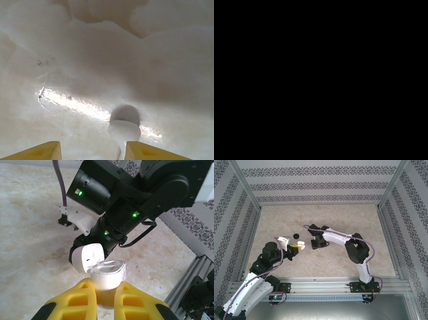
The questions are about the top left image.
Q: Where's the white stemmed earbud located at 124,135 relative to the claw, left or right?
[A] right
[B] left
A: [A] right
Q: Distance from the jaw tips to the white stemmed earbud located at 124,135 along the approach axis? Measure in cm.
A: 2.0 centimetres
